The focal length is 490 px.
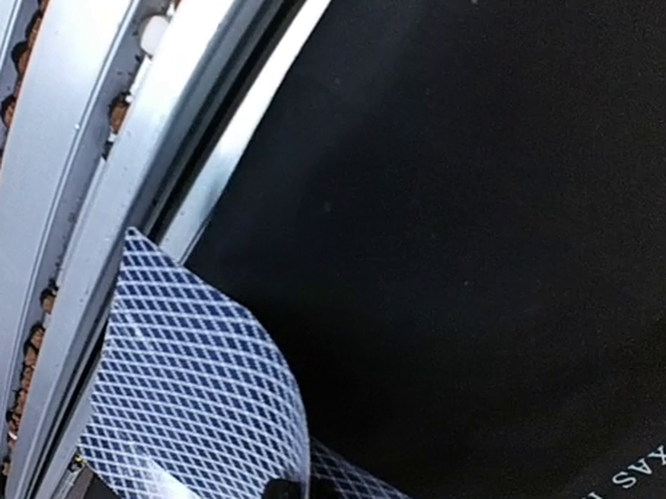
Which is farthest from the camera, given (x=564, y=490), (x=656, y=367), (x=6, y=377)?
(x=6, y=377)

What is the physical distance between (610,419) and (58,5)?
144mm

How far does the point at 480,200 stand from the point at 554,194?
12mm

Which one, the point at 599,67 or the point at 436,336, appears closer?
the point at 599,67

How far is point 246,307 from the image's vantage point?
0.095 m

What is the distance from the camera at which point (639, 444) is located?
91 millimetres

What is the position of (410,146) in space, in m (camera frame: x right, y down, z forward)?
(0.012, -0.015, 0.073)

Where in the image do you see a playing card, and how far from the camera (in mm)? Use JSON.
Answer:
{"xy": [192, 415], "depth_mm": 100}

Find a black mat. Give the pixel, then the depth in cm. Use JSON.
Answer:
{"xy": [519, 181], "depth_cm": 7.2}

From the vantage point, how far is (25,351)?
0.148m

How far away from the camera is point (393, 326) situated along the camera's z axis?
3.54 inches

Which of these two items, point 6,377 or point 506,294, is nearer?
point 506,294

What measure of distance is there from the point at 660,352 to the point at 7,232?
0.160 meters

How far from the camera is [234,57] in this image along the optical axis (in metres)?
0.086

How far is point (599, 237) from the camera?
0.073 m

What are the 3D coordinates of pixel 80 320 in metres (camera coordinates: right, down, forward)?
(-0.071, 0.021, 0.126)

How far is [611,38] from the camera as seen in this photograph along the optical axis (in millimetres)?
58

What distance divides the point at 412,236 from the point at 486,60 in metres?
0.031

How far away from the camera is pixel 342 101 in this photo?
7.1cm
